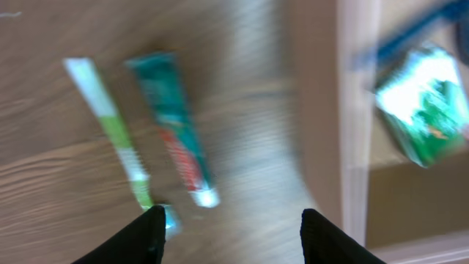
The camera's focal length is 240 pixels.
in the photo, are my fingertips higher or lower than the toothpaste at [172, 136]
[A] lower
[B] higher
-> [A] lower
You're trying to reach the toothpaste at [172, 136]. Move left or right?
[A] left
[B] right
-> [A] left
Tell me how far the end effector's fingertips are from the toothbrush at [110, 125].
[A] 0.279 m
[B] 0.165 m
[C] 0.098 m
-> [B] 0.165 m
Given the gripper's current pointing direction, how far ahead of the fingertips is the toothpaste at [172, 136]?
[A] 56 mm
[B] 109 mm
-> [B] 109 mm
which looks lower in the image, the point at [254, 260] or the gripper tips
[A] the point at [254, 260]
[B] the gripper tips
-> [A] the point at [254, 260]
